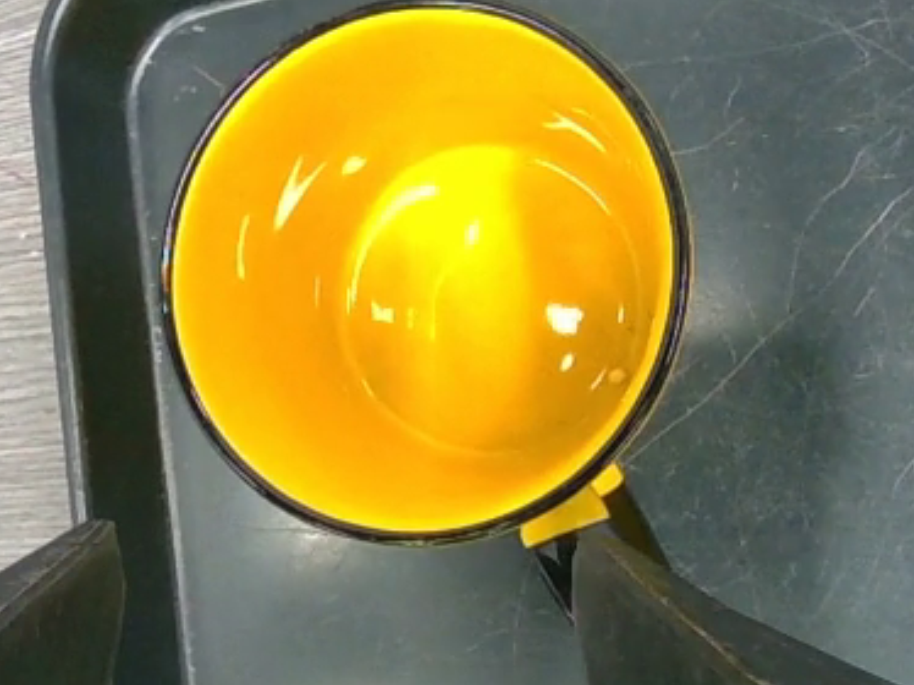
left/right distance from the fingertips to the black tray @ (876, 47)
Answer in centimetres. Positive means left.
-11
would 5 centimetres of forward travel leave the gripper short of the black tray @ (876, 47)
Yep.
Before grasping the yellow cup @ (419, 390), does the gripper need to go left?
Nope.
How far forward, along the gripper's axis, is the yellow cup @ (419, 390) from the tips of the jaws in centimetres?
6
